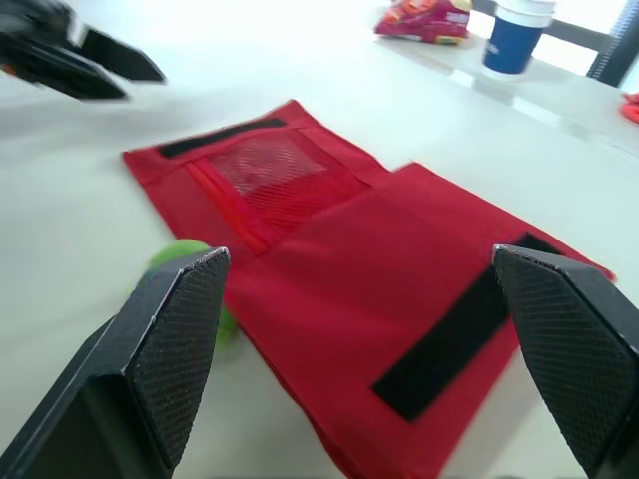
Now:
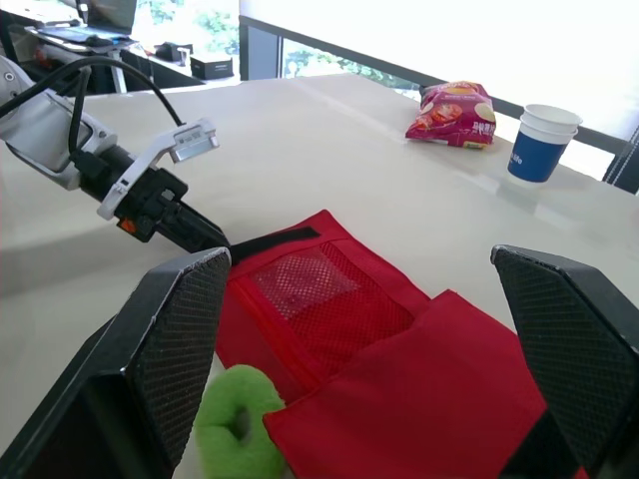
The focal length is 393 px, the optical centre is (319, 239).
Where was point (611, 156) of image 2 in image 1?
[595, 53]
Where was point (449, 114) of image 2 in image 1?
[422, 5]
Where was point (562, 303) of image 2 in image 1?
on the gripper
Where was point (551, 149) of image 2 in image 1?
[529, 32]
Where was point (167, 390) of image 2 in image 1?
on the gripper
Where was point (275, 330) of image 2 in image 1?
[232, 207]
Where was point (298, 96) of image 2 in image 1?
out of view
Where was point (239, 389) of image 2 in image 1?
hidden
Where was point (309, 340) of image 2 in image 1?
[268, 214]
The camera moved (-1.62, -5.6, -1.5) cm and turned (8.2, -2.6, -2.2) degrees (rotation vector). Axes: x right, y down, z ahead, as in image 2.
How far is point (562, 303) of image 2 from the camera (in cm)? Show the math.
Same point in image 1: it moves with the camera, so can't triangulate
Depth by eye ~ 7.4 cm
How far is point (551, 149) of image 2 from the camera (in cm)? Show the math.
Same point in image 1: (529, 32)
Lens distortion: small
With the camera's turn undone = (529, 32) rotated by (-8.2, 2.6, 2.2) degrees = (545, 103)
Parallax in y = 103 - 149 = -46 px
Pixels from centre = 103 - 239 = -136 px
Depth = (focal length * move down - pixels from centre * move ahead) / parallax = (393 * (-5.6) - (-136) * (-1.5)) / (-46) = (-2200.8 - 204) / (-46) = -2404.8 / (-46) = 52.3 cm
